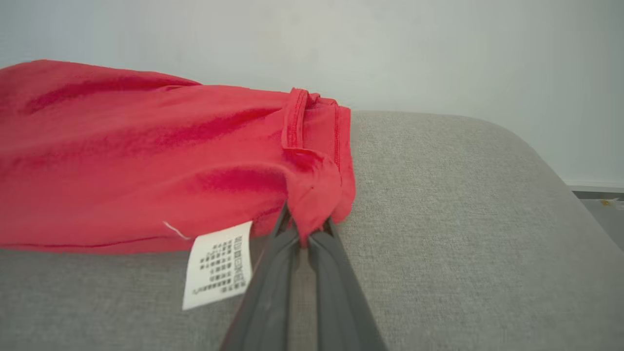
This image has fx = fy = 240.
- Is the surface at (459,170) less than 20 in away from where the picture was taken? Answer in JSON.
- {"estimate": true}
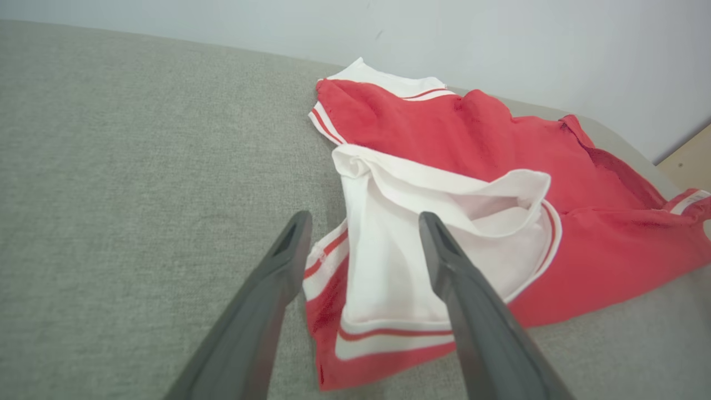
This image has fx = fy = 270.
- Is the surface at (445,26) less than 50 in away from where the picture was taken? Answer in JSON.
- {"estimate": true}
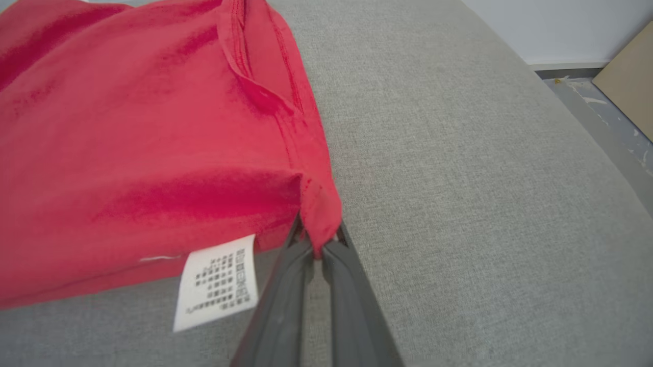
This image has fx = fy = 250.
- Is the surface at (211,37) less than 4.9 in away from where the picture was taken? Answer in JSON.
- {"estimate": false}
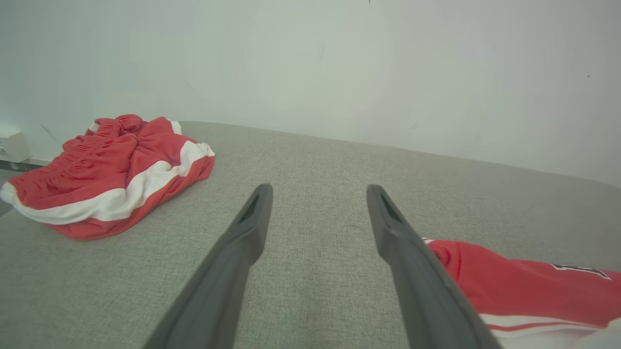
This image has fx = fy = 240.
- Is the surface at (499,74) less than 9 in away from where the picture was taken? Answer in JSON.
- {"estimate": false}
